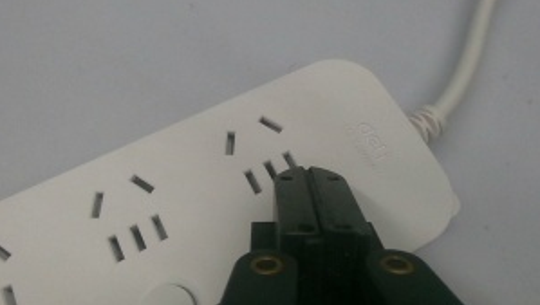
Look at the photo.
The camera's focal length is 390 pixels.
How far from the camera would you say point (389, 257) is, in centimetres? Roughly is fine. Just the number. 7
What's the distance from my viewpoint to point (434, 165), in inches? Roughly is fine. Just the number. 5
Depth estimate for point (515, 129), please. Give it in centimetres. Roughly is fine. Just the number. 16
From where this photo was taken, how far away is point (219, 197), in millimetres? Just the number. 117
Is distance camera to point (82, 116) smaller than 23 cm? yes
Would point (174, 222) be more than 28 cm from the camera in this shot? no
